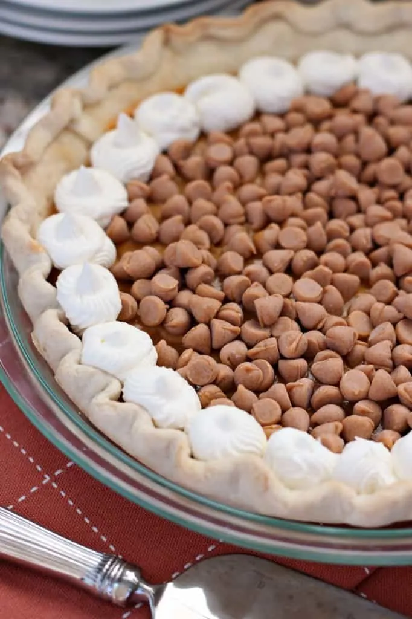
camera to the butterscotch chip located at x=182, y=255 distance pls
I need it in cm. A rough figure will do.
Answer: About 40 centimeters from the camera.
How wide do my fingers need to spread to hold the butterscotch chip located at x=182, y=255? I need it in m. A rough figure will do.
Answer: Probably around 0.01 meters.
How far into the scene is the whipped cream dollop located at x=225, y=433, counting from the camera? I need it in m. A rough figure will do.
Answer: Close to 0.36 meters.
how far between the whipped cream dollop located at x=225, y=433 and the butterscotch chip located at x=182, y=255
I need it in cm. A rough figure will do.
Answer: It's about 7 centimeters.
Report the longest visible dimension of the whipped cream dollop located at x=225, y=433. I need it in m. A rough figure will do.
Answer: That's around 0.02 meters.
